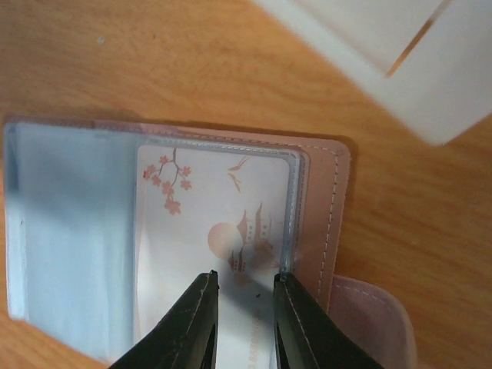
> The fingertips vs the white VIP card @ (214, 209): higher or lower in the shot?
lower
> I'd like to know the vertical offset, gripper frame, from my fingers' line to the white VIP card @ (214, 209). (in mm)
up by 22mm
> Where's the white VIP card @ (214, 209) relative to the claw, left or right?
left
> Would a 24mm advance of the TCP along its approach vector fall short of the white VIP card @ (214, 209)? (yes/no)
no
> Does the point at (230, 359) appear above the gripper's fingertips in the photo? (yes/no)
no
